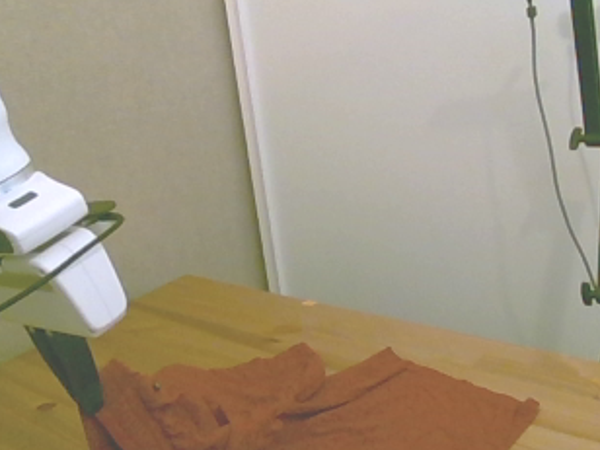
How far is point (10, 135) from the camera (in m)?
0.593
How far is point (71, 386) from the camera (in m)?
0.661
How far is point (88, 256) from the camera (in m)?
0.567
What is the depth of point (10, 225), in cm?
54.7
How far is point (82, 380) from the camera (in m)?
0.656
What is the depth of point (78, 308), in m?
0.559
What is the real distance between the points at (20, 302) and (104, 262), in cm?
9.9
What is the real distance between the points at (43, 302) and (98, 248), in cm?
6.8
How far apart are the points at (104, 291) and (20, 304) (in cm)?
9.7
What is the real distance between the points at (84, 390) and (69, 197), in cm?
18.8
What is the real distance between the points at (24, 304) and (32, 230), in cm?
10.3
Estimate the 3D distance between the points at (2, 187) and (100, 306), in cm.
11.4
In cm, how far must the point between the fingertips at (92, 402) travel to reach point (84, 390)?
2.4
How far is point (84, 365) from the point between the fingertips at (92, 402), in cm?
4.4
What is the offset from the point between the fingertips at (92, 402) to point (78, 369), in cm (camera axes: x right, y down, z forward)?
-0.4, -3.5, -2.7
